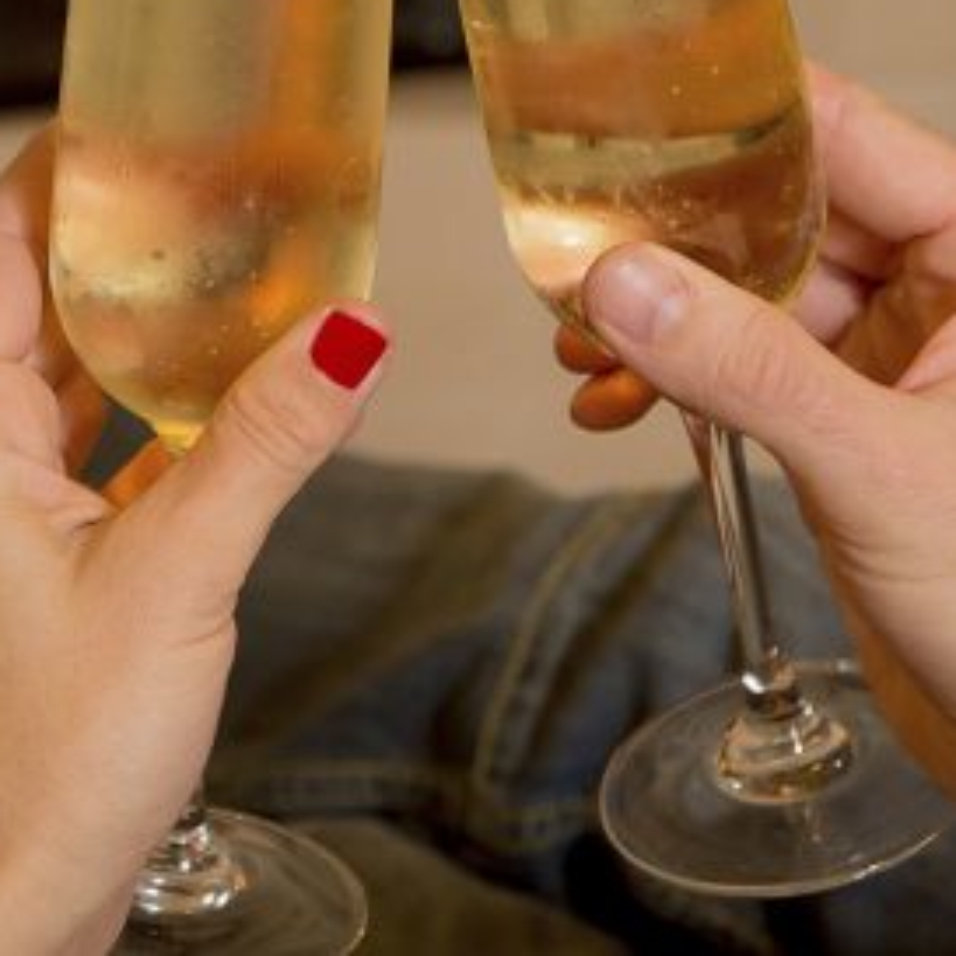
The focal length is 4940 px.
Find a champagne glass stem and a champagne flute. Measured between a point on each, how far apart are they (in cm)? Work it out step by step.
Champagne glass stem: at (765, 674), depth ≈ 91.3 cm
Champagne flute: at (656, 155), depth ≈ 81.2 cm
Difference in the image plane ≈ 9.9 cm
Depth difference = 91.3 - 81.2 = 10.1 cm
Distance = √(difference in the image plane² + depth difference²) = √(9.9² + 10.1²) = 14.1 cm
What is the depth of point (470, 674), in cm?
98.8
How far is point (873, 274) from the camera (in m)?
0.902
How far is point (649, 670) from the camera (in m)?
0.963
